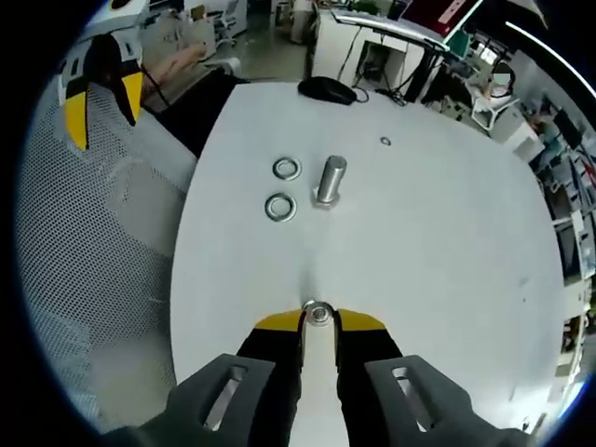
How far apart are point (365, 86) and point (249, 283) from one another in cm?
229.6

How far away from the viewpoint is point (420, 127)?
1.079 feet

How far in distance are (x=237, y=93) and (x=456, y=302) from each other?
0.514 metres

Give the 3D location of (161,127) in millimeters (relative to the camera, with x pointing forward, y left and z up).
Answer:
(173, 192, 124)

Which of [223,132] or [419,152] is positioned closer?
[223,132]

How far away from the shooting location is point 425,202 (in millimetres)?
249

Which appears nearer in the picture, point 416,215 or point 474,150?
point 416,215

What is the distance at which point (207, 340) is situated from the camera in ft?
0.507

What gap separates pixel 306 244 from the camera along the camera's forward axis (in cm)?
20.7

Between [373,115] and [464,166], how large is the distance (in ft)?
0.705

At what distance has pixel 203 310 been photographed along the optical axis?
0.166 meters

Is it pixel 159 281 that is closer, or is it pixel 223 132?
pixel 159 281

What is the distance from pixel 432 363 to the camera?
16.2 centimetres

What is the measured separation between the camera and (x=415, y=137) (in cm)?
30.9

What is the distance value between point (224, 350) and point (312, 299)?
4.18 inches

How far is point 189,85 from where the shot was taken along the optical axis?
0.516 meters

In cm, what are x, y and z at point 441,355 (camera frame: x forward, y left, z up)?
(16.7, -16.3, -16.5)
